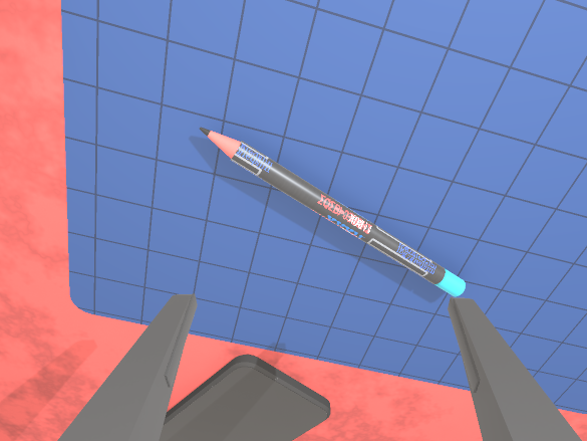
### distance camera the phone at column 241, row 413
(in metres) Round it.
Approximately 0.26 m.

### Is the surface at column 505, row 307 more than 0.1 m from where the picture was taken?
Yep.

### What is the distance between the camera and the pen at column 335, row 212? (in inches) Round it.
Approximately 7 in.

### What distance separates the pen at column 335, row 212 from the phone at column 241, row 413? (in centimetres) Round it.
Approximately 15 cm.

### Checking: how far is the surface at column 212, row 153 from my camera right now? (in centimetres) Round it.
Approximately 18 cm.

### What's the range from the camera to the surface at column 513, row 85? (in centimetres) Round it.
Approximately 16 cm.

